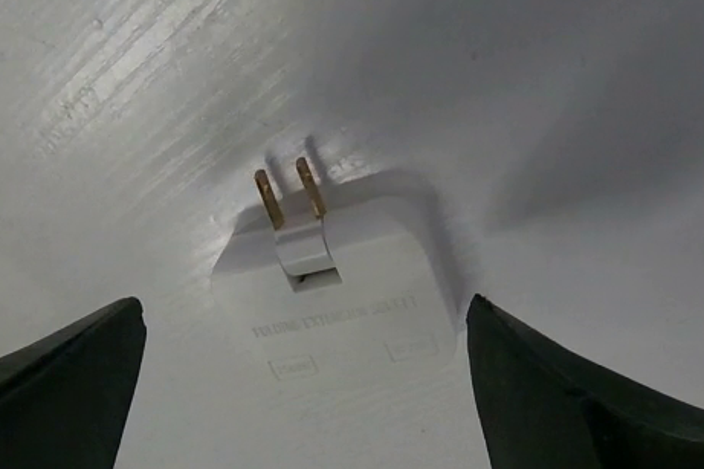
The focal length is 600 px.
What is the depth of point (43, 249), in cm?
20.1
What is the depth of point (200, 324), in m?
0.206
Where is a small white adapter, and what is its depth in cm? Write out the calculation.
Pixel: (336, 297)
Endpoints: (222, 307), (433, 244)
Apparent span = sqrt((433 - 222)**2 + (307 - 244)**2) = 220 px
Real span ~ 6.5 cm
Depth = focal length * real span / apparent span = 600 * 6.5 / 220 = 17.7 cm
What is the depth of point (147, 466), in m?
0.255
